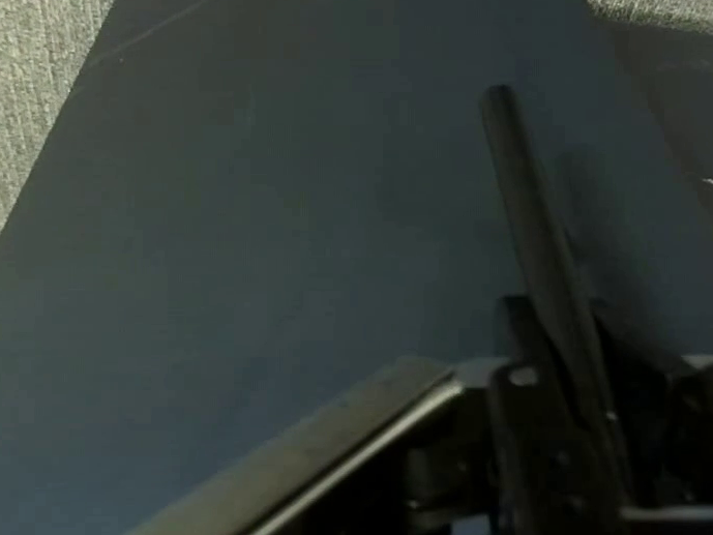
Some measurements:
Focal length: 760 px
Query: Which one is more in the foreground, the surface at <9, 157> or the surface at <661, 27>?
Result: the surface at <661, 27>
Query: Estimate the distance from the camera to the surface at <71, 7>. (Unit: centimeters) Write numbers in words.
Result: eighty-three centimetres
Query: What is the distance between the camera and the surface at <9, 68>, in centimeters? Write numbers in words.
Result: eighty-eight centimetres
